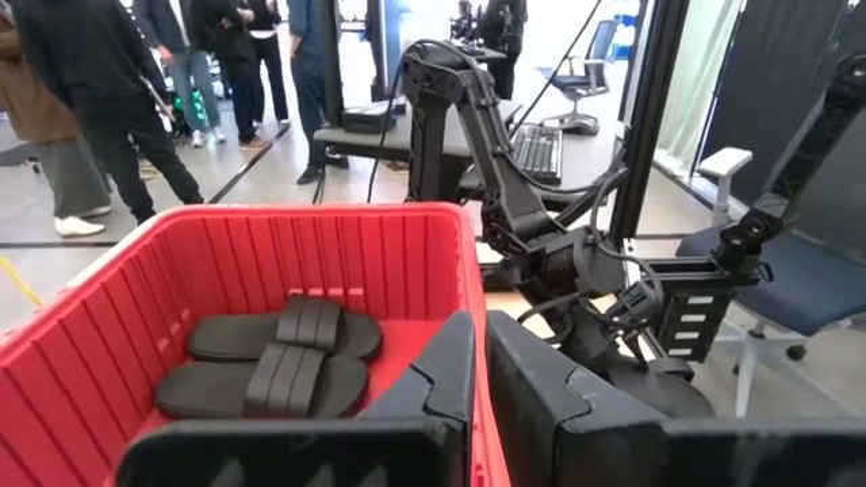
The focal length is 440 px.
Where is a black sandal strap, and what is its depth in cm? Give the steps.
Position in the image: (280, 390)
Edge pixels: (253, 376), (315, 392)
Size in the image = sqrt((315 - 253)^2 + (392 - 376)^2) = 64 px
True size: about 7.7 cm
Distance from the camera = focal length * true size / size in the image = 440 * 7.7 / 64 = 52.9 cm
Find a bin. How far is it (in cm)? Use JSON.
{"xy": [218, 259], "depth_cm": 64.8}
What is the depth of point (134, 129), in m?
2.159
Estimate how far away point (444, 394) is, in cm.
6.4
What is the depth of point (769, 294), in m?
1.321
